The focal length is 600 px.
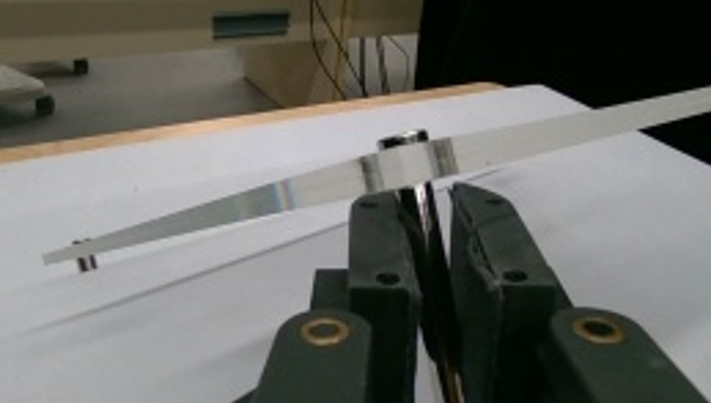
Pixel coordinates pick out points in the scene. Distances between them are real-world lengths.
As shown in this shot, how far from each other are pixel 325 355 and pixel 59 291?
0.275 metres

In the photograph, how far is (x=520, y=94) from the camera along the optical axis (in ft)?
2.065

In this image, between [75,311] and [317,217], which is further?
[317,217]

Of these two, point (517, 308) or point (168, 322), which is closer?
point (517, 308)

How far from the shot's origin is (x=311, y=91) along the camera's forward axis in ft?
5.962

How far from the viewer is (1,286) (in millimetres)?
296

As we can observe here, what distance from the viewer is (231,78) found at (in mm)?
2133

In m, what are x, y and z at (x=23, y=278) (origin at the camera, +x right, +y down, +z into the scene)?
(-0.168, 0.039, 0.303)

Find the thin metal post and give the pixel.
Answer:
[424, 206]

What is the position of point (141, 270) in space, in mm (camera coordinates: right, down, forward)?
(-114, 37, 320)

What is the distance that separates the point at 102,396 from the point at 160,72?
198.9 cm

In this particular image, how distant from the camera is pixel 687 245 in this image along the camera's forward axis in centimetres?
40.3

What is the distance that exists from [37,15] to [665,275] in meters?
1.313

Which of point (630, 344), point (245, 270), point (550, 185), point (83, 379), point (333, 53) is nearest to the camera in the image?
point (630, 344)

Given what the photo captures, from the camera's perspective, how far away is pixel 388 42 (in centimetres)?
187.6

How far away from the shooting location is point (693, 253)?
1.297ft

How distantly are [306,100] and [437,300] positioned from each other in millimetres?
1791

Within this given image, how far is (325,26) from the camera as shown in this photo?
162.5 centimetres
